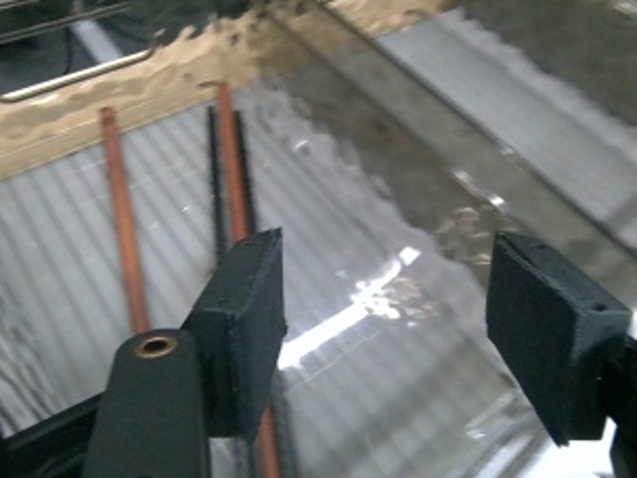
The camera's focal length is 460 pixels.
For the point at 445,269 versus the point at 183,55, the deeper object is the point at 183,55.
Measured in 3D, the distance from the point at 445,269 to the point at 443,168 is 5.1 centimetres.
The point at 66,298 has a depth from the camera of 20.6 centimetres.
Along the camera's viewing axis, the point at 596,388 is 6.9 centimetres out.
